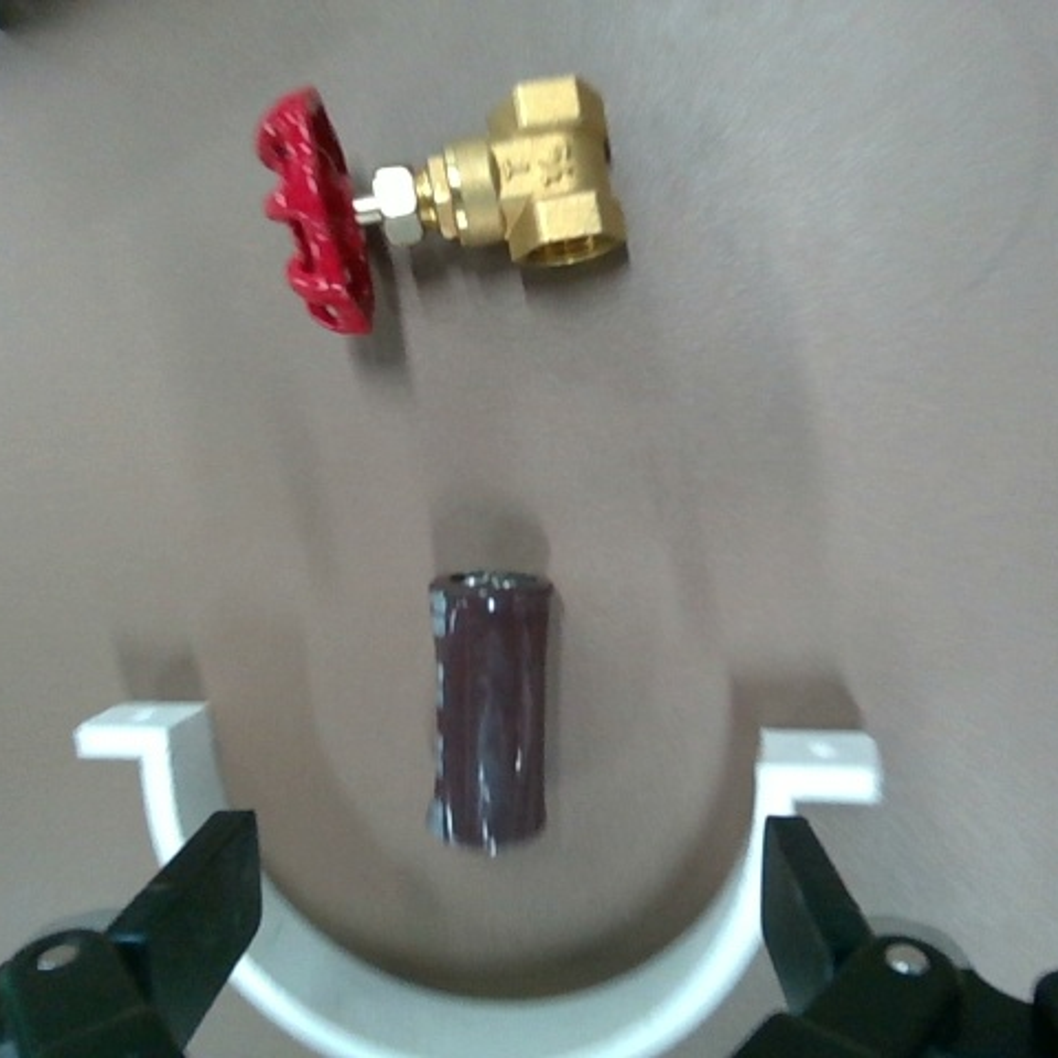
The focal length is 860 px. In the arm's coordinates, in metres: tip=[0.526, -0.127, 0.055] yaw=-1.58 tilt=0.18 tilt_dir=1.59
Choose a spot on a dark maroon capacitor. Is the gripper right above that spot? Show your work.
Dark maroon capacitor: pixel (494, 706)
Going straight down, the gripper lands at: (566, 757)
Gap right in the picture ≈ -0.012 m
Gap up in the picture ≈ 0.020 m
Picture right, in the arm's axes = (cos(yaw), sin(yaw)) = (cos(-1.58), sin(-1.58)) = (-0.009, -1.000)
Picture up, in the arm's axes = (-sin(yaw), cos(yaw)) = (1.000, -0.009)
Move = gap right × picture right + gap up × picture up = -0.012 × (-0.009, -1.000) + 0.020 × (1.000, -0.009) = (0.020, 0.012) m
New position = tip + move = (0.526, -0.127) + (0.020, 0.012) = (0.546, -0.115) m
Distance to move = √(0.020² + 0.012²) = 0.023 m
Lined up (within 0.02 m)? 0.023 ≥ 0.02, so no
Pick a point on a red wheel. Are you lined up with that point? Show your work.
Red wheel: pixel (314, 208)
Going straight down, the gripper lands at: (566, 757)
Gap right in the picture ≈ -0.041 m
Gap up in the picture ≈ 0.128 m
Picture right, in the arm's axes = (cos(yaw), sin(yaw)) = (cos(-1.58), sin(-1.58)) = (-0.009, -1.000)
Picture up, in the arm's axes = (-sin(yaw), cos(yaw)) = (1.000, -0.009)
Move = gap right × picture right + gap up × picture up = -0.041 × (-0.009, -1.000) + 0.128 × (1.000, -0.009) = (0.128, 0.040) m
New position = tip + move = (0.526, -0.127) + (0.128, 0.040) = (0.654, -0.087) m
Distance to move = √(0.128² + 0.040²) = 0.134 m
Lined up (within 0.02 m)? 0.134 ≥ 0.02, so no
